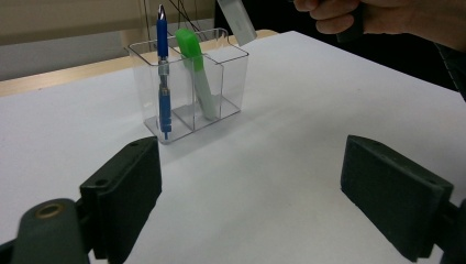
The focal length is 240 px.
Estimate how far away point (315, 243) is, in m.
0.208
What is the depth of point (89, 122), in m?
0.305
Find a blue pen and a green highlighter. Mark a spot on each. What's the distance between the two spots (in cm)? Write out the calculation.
Blue pen: pixel (162, 42), depth: about 26.1 cm
Green highlighter: pixel (187, 37), depth: about 23.6 cm
Difference in the image plane: about 3.3 cm
Depth difference = 26.1 - 23.6 = 2.5 cm
Straight-line distance = sqrt(difference in the image plane^2 + depth difference^2) = sqrt(3.3^2 + 2.5^2) = 4.1 cm
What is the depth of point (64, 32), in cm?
135.3
